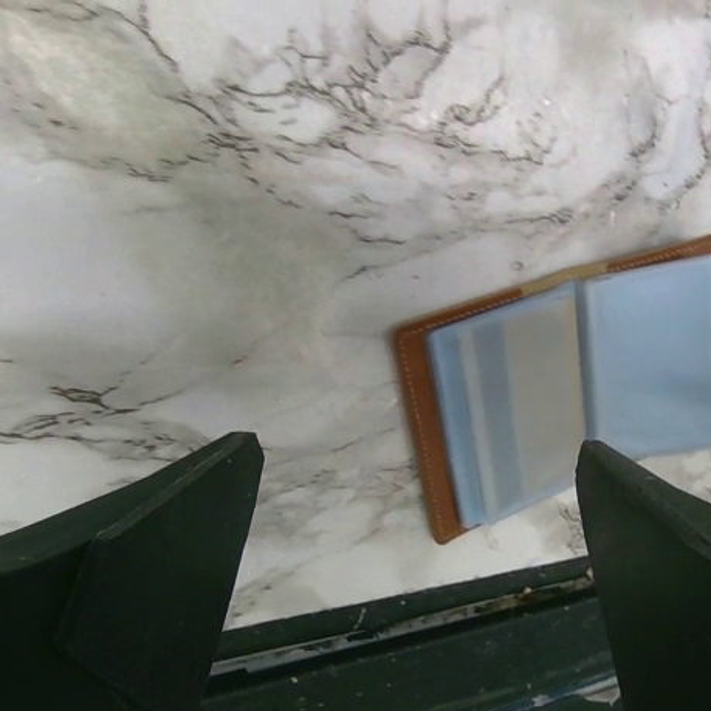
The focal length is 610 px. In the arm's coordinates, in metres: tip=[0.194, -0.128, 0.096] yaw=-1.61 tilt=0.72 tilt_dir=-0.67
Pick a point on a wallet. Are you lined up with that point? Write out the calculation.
Wallet: at (614, 349)
Where the gripper would land if it went straight down: (315, 367)
Error right in the image ≈ 0.129 m
Error up in the image ≈ -0.006 m, after correcting for the viewing angle (in raw pixels, the point is above the landing spot)
Image right, in the arm's axes = (cos(yaw), sin(yaw)) = (cos(-1.61), sin(-1.61)) = (-0.039, -0.999)
Image up, in the arm's axes = (-sin(yaw), cos(yaw)) = (0.999, -0.039)
Move = error right × image right + error up × image up = 0.129 × (-0.039, -0.999) + (-0.006) × (0.999, -0.039) = (-0.011, -0.129) m
New position = tip + move = (0.194, -0.128) + (-0.011, -0.129) = (0.183, -0.257) m
Distance to move = √((-0.011)² + (-0.129)²) = 0.129 m
Lined up (within 0.02 m)? 0.129 ≥ 0.02, so no
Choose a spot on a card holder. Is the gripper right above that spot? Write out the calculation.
Card holder: at (535, 316)
Where the gripper would land if it went straight down: (315, 367)
Error right in the image ≈ 0.087 m
Error up in the image ≈ 0.012 m
Image right, in the arm's axes = (cos(yaw), sin(yaw)) = (cos(-1.61), sin(-1.61)) = (-0.039, -0.999)
Image up, in the arm's axes = (-sin(yaw), cos(yaw)) = (0.999, -0.039)
Move = error right × image right + error up × image up = 0.087 × (-0.039, -0.999) + 0.012 × (0.999, -0.039) = (0.009, -0.087) m
New position = tip + move = (0.194, -0.128) + (0.009, -0.087) = (0.203, -0.215) m
Distance to move = √(0.009² + (-0.087)²) = 0.087 m
Lined up (within 0.02 m)? 0.087 ≥ 0.02, so no
